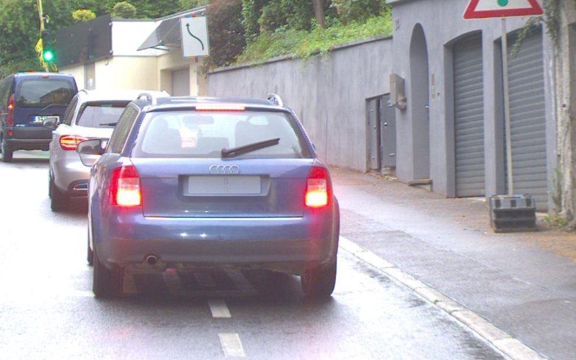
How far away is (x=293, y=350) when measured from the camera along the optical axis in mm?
11881

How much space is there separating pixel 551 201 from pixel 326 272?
9.01m

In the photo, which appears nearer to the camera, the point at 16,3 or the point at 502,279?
the point at 502,279

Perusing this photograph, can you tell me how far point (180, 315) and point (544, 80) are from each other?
7731 millimetres

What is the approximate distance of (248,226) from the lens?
44.3 feet

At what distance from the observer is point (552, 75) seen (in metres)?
22.2

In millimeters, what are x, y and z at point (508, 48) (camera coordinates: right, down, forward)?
(2571, -1514, 23592)

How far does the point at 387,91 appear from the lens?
103ft

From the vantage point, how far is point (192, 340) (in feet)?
40.0

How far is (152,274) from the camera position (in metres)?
13.7

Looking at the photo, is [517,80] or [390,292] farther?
[517,80]

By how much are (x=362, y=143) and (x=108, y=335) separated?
67.5ft

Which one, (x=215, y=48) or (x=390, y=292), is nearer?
(x=390, y=292)

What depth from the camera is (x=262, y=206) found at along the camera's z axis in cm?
1352

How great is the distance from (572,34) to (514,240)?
2.35 m

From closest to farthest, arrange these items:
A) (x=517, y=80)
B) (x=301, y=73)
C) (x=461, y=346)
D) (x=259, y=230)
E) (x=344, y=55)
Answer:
(x=461, y=346) < (x=259, y=230) < (x=517, y=80) < (x=344, y=55) < (x=301, y=73)

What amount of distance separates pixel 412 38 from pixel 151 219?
16.2 meters

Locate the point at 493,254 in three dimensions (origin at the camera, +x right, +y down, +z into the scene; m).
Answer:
(1.80, 0.64, 17.76)

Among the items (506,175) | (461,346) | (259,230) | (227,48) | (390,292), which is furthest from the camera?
(227,48)

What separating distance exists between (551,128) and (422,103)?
6443mm

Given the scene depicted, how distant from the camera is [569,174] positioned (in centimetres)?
2076

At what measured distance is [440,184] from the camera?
27680 mm

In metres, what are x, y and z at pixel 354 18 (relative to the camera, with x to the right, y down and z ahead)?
(1.37, -3.33, 42.09)
